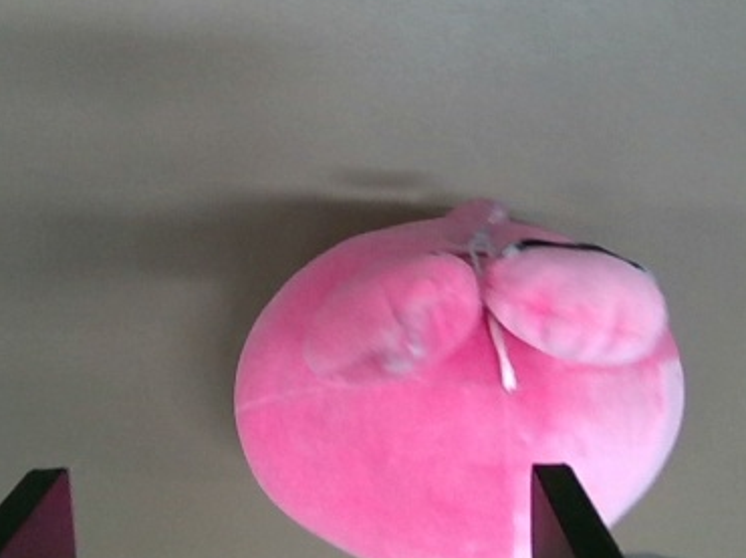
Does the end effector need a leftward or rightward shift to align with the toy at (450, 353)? right
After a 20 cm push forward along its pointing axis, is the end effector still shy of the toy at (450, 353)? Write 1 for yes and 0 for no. 0
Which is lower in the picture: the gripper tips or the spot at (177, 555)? the spot at (177, 555)
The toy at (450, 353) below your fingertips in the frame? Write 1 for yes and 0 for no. 0
